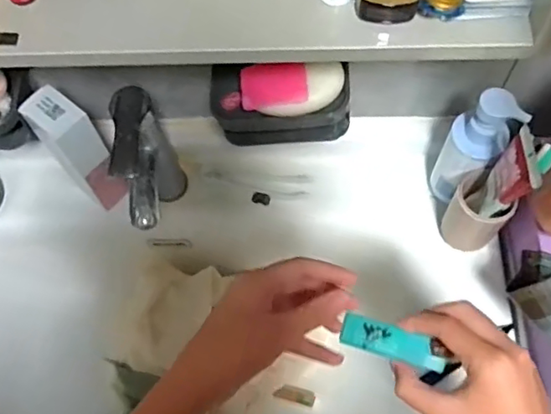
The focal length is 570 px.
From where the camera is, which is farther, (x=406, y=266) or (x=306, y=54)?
(x=406, y=266)

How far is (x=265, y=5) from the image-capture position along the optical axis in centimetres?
46.5

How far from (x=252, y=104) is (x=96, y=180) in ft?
0.78

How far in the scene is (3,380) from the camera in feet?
2.29

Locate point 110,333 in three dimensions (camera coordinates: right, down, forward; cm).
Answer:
(-21.6, 16.5, 74.2)

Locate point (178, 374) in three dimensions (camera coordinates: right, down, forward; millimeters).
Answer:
(-62, 107, 365)

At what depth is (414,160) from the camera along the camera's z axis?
70.0 centimetres

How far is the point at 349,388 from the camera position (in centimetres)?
70.3

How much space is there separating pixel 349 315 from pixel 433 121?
0.36 metres

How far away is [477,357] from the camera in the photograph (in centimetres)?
35.3

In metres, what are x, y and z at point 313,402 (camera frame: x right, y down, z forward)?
(0.048, 0.249, 0.722)

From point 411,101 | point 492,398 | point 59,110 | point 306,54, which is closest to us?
point 492,398

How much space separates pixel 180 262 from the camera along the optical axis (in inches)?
29.19

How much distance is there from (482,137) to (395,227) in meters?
0.17

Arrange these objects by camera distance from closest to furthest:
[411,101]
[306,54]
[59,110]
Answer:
[306,54], [59,110], [411,101]

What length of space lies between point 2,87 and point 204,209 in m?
0.27

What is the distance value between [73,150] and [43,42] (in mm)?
160

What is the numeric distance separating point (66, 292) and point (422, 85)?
1.698 ft

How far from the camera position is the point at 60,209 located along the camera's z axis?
741 millimetres

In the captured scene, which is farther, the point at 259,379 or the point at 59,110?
the point at 259,379

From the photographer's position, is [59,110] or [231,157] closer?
[59,110]

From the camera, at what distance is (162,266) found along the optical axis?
741mm

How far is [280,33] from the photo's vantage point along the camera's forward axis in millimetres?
476
